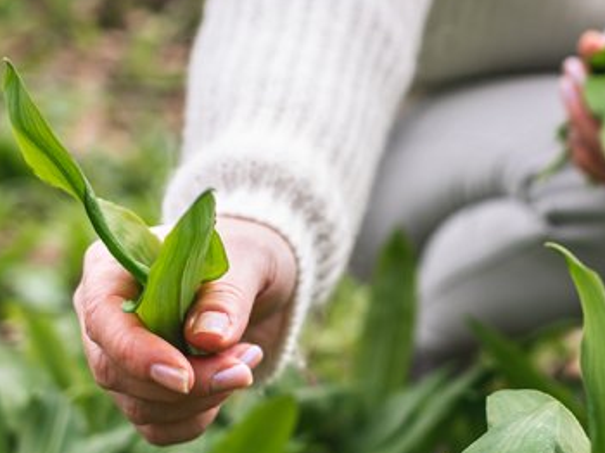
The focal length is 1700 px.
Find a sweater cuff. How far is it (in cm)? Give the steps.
Pixel: (275, 211)
Opposite edges: (211, 147), (325, 296)
Span in the image = √((325 - 211)² + (296 - 147)²) = 188 px
True span ≈ 9.8 cm
Distance from the camera = focal length · true span / span in the image = 1700 · 9.8 / 188 = 88.6 cm
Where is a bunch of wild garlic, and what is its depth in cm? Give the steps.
Pixel: (121, 227)
Opposite edges: (4, 78), (194, 296)
Span in the image = √((194 - 4)² + (296 - 78)²) = 289 px
True span ≈ 12.4 cm
Distance from the camera = focal length · true span / span in the image = 1700 · 12.4 / 289 = 72.9 cm
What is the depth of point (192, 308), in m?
0.752
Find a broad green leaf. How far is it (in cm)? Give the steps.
Pixel: (59, 165)
Opposite edges: (6, 61), (140, 282)
Span in the image = √((140 - 6)² + (282 - 61)²) = 258 px
True span ≈ 10.9 cm
Distance from the camera = focal length · true span / span in the image = 1700 · 10.9 / 258 = 71.8 cm
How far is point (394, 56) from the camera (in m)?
1.046
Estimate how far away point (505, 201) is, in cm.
130.0
